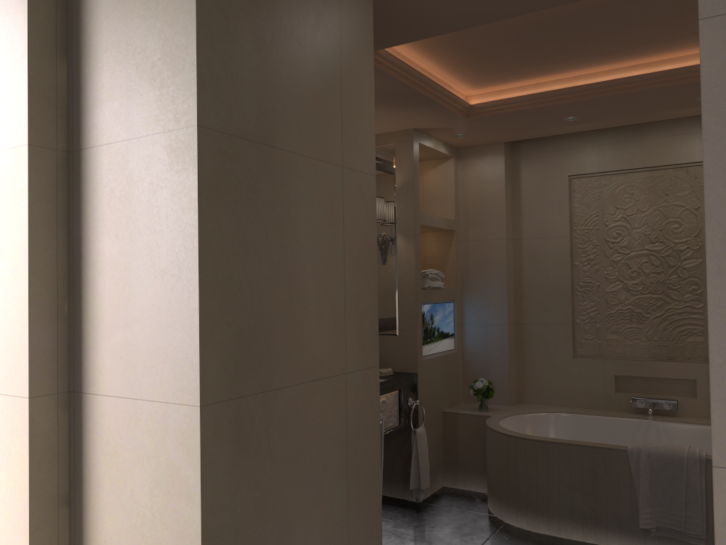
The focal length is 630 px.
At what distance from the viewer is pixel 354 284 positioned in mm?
1975

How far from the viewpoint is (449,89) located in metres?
3.81

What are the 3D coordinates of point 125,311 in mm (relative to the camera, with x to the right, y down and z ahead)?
(-585, 97, 1545)

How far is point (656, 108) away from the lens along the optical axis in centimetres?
385

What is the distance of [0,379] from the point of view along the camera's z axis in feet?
5.35

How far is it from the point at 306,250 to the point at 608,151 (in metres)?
3.38

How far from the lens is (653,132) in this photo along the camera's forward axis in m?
4.29

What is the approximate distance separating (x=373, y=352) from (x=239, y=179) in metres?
0.79

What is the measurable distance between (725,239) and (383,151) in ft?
11.8

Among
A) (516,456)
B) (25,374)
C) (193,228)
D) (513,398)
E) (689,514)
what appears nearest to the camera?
(193,228)

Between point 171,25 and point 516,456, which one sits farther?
point 516,456

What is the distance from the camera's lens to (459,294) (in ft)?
15.9

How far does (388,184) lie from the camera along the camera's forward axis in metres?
4.33

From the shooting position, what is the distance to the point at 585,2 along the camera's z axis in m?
2.73

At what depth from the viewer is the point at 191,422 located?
1422 millimetres

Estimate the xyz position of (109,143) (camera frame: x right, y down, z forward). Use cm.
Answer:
(-64, -32, 159)

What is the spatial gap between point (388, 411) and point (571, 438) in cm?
143

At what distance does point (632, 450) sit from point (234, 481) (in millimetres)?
2578

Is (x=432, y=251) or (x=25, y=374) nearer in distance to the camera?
(x=25, y=374)

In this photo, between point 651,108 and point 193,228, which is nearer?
point 193,228

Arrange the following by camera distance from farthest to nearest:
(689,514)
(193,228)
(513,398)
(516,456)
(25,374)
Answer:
1. (513,398)
2. (516,456)
3. (689,514)
4. (25,374)
5. (193,228)

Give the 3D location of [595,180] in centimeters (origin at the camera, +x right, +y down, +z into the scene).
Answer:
(167, -66, 451)

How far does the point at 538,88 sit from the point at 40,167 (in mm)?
3010
